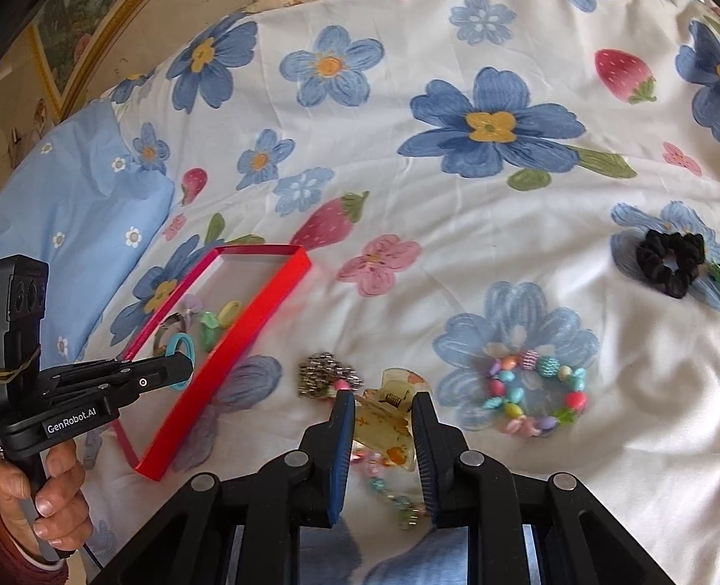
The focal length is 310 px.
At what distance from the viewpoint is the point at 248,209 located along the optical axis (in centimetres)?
52.5

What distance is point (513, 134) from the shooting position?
379 millimetres

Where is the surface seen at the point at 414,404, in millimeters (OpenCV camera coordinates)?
(19, 39, 103)

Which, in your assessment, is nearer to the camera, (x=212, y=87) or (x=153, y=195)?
(x=212, y=87)

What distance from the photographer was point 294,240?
42.2cm

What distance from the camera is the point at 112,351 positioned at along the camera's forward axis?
0.418 metres

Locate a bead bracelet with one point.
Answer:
(536, 391)

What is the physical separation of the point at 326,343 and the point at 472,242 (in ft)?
0.508

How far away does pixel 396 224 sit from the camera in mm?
329

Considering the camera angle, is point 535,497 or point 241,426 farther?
point 241,426

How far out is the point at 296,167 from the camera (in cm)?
53.2

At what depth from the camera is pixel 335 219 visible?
39.6cm

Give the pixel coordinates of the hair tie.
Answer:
[178,346]

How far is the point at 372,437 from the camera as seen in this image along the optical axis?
123 millimetres

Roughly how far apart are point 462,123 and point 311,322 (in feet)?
1.269

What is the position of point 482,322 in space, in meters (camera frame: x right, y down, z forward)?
(0.086, 0.020, 0.207)

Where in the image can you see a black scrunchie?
(670, 260)

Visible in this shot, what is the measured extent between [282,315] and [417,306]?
0.453 ft

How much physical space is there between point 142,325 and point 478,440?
529 millimetres

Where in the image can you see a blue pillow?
(68,209)
